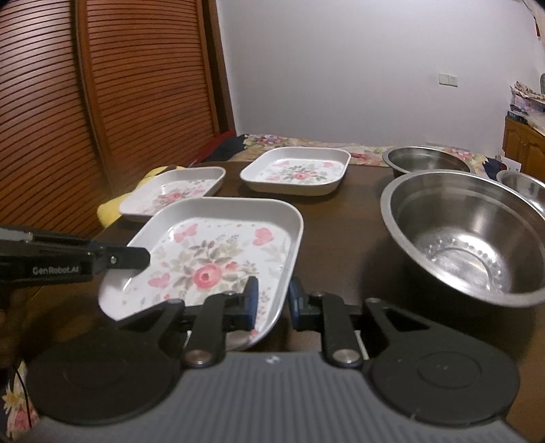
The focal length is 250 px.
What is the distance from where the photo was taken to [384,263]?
8.26 inches

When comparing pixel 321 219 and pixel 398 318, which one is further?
pixel 321 219

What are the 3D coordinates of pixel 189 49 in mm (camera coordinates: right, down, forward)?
(-422, -866, 979)

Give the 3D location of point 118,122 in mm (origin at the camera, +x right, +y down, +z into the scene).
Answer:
(-577, -375, 742)

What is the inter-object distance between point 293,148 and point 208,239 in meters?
0.299

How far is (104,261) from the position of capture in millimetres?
151

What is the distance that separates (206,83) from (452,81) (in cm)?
186.2

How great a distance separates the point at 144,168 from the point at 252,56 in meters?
1.684

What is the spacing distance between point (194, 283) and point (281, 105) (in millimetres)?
2245

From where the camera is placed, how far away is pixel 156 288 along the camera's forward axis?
16.7cm

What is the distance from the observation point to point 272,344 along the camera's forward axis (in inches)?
5.84

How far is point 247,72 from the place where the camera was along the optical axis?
203.5 centimetres

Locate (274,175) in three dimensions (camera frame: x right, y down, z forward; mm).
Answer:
(0, -76, 392)

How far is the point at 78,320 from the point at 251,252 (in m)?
0.197

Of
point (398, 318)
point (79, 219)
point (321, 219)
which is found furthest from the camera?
point (79, 219)

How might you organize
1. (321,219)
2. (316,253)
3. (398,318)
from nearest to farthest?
1. (398,318)
2. (316,253)
3. (321,219)

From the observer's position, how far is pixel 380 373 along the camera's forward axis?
47 millimetres

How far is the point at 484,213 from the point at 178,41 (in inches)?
50.80

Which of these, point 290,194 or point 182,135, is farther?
point 182,135

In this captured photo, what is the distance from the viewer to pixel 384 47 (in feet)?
4.921

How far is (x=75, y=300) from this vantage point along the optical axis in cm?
20.6

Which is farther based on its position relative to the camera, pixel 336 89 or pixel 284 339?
pixel 336 89

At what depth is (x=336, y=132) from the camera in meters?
2.074
